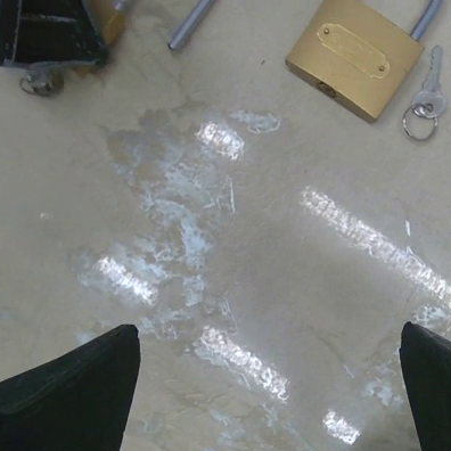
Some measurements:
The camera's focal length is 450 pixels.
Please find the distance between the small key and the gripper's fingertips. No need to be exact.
20 centimetres
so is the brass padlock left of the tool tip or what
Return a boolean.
false
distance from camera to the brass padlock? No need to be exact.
26 centimetres
